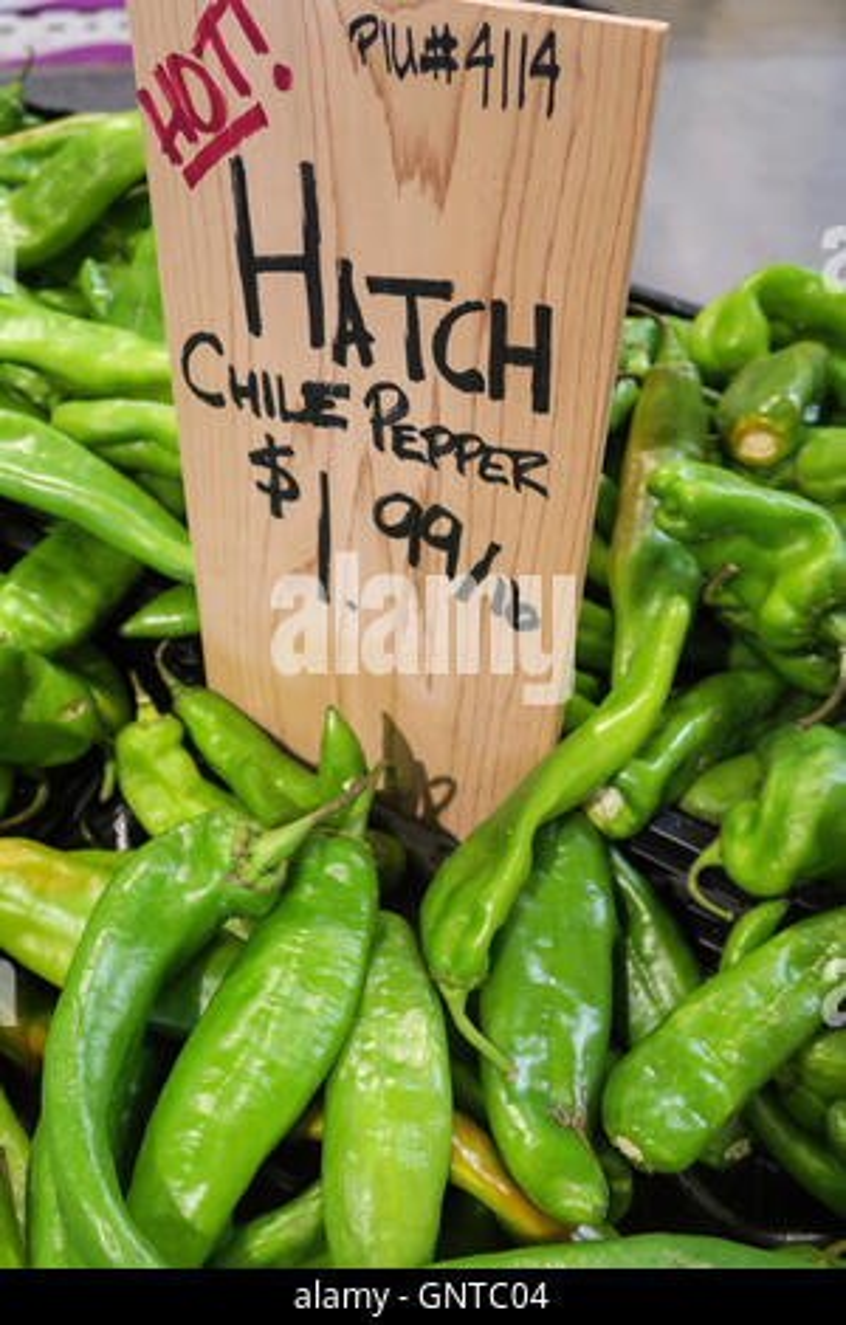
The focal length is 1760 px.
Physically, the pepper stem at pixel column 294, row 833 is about 2 inches in length.
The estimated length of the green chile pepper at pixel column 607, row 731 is 8 inches.
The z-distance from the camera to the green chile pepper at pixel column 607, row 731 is 20 inches.
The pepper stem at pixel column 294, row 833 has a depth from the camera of 18 inches.
